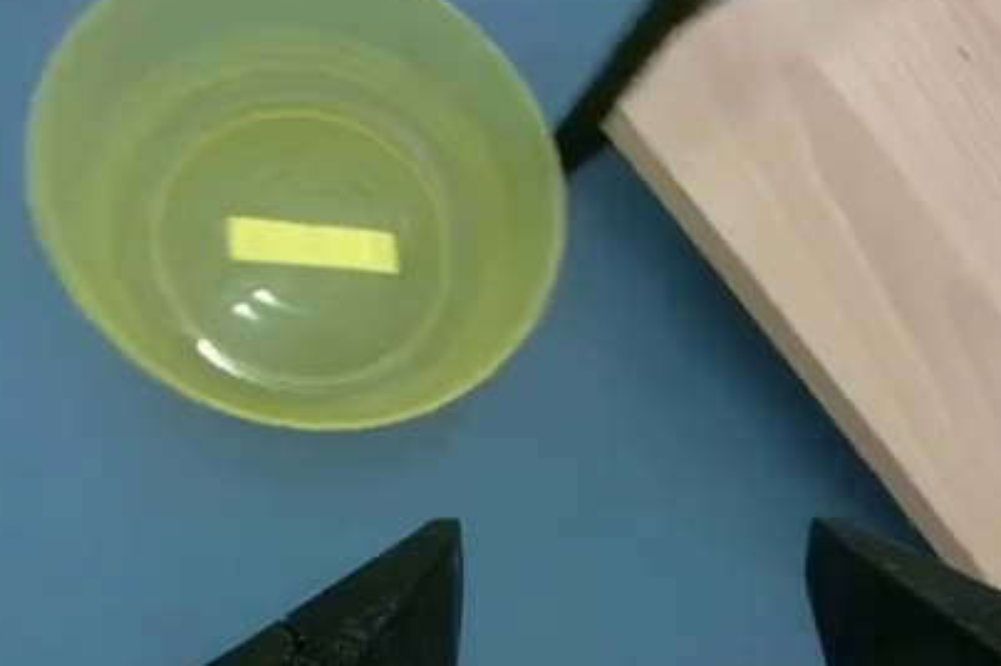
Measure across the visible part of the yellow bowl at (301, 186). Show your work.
Physical size ≈ 12.8 cm
Opposite edges: (28, 198), (563, 198)
Size in pixels = 563 − 28 = 535 px
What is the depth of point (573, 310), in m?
0.257
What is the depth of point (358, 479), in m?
0.225
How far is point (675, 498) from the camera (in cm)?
25.7
